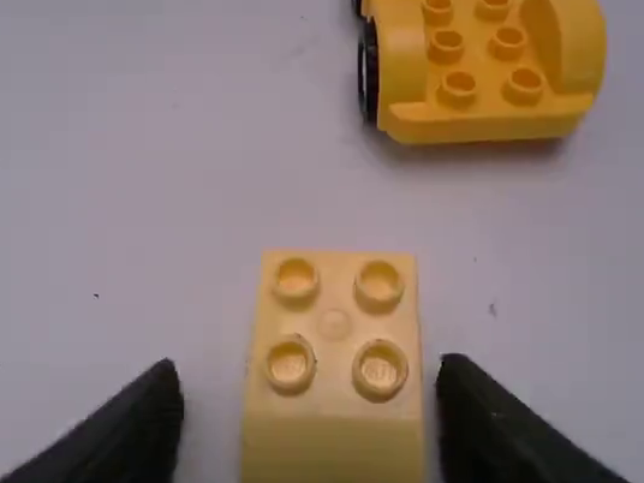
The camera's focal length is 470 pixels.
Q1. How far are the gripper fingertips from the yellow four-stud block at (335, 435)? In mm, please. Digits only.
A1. 17

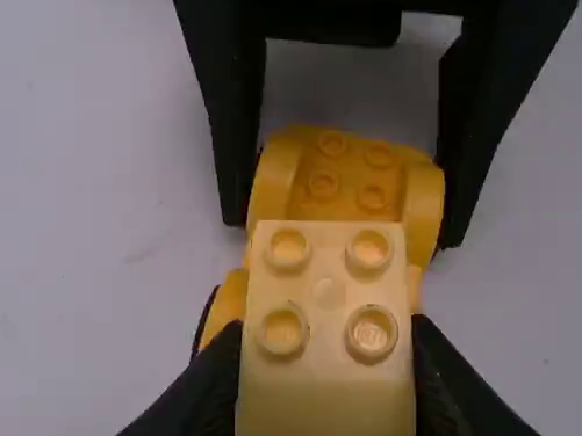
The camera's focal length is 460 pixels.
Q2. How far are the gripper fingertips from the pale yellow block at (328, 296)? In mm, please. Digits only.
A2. 14

